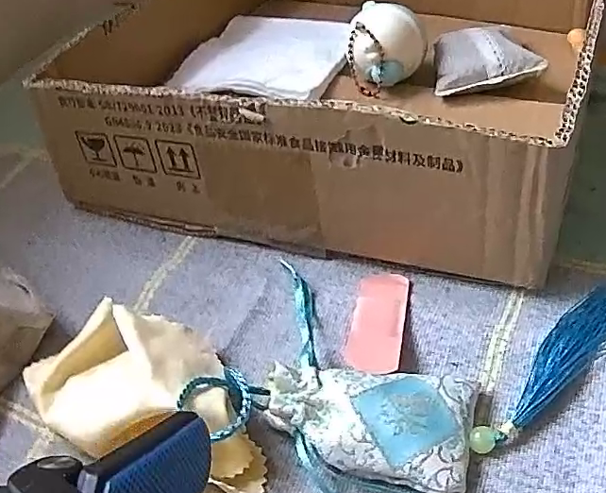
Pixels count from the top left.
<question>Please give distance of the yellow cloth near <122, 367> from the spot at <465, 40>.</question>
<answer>25.8 centimeters</answer>
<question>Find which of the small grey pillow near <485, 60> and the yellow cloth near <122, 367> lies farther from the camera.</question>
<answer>the small grey pillow</answer>
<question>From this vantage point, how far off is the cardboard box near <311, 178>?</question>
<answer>28.7 centimeters</answer>
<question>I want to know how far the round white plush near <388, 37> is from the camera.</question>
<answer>36.3 centimeters</answer>
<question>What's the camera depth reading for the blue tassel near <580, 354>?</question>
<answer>24.9 centimeters</answer>
